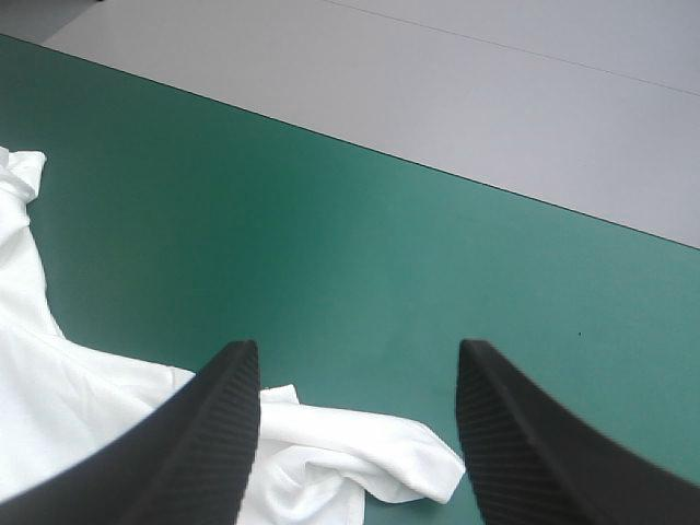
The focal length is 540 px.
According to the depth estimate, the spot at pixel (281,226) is 51.7 centimeters from the camera.
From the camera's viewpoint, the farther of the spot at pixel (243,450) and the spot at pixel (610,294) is the spot at pixel (610,294).
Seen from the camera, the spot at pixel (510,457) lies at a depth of 8.8 centimeters.
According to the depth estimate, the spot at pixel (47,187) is 52.8 centimeters from the camera.
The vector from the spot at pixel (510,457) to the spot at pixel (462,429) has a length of 2.9 centimeters.
